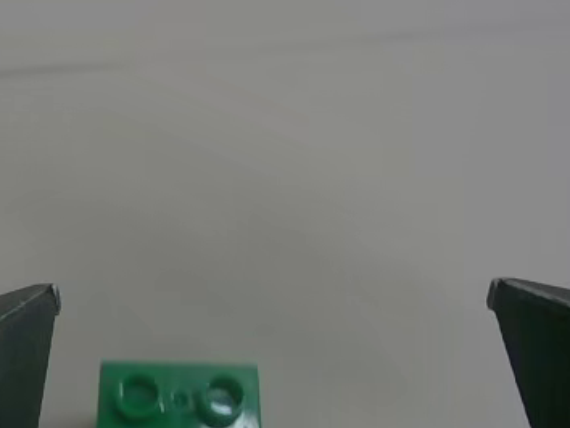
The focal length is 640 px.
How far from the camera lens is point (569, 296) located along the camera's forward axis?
0.090m

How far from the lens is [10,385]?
0.240ft

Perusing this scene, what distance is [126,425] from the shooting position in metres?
0.113

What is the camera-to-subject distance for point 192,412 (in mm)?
116

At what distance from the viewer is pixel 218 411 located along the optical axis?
0.117 metres

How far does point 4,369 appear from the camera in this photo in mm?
72
